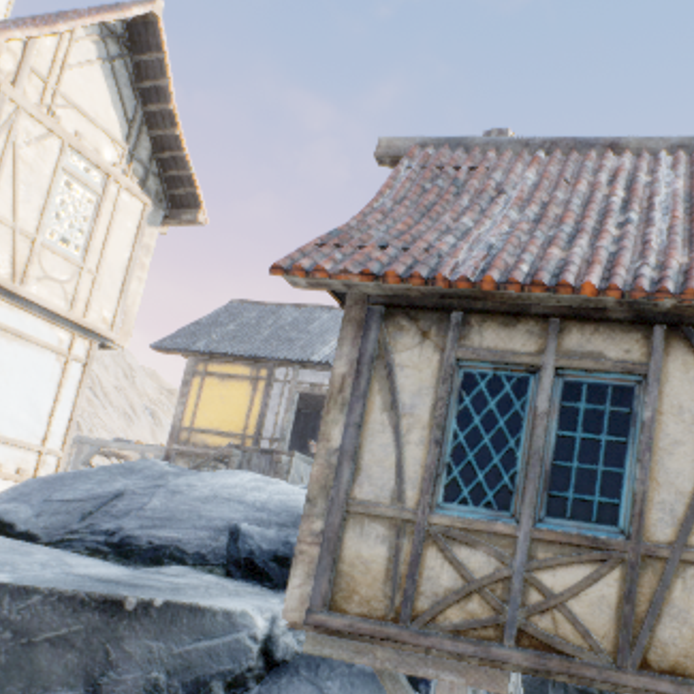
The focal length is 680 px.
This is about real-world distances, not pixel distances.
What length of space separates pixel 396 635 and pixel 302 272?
10.5ft

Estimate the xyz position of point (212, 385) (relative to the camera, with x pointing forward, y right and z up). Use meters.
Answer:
(21.43, -3.89, -1.28)

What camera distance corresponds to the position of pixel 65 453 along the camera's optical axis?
44.3ft

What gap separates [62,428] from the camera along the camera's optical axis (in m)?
13.5

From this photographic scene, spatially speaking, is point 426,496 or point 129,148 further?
point 129,148

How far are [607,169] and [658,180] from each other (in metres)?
0.71

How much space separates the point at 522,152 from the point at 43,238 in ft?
27.9

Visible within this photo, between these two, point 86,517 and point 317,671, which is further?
point 86,517

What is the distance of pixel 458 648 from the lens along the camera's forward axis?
5.01 m

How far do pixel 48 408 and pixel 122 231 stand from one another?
12.2 feet

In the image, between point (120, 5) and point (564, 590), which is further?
point (120, 5)

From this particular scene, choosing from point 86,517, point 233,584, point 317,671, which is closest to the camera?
point 317,671

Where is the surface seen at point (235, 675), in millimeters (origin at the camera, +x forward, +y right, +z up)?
(6412, -1055, -3167)

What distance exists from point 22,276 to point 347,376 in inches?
331

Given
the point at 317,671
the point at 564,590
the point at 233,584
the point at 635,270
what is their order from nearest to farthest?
the point at 564,590
the point at 635,270
the point at 317,671
the point at 233,584

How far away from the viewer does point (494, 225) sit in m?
6.89

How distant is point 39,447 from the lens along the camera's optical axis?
13037mm

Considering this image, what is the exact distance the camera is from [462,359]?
589cm

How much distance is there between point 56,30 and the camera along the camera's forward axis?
40.8ft

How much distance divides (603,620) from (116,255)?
39.7 feet

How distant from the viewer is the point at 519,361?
5674 mm

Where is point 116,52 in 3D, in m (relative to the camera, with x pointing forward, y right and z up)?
(14.62, -4.15, 5.37)

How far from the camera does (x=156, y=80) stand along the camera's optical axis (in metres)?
14.8
